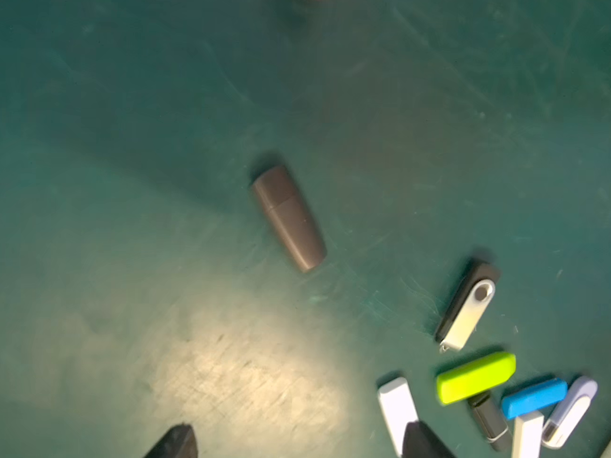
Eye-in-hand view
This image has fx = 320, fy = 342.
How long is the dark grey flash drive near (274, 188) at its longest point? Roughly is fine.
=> 5 centimetres
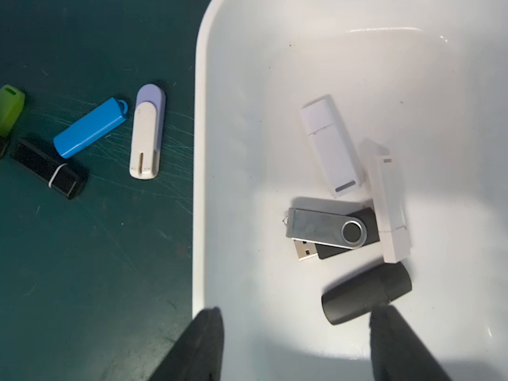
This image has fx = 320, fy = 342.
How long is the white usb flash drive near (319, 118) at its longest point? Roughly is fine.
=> 6 centimetres
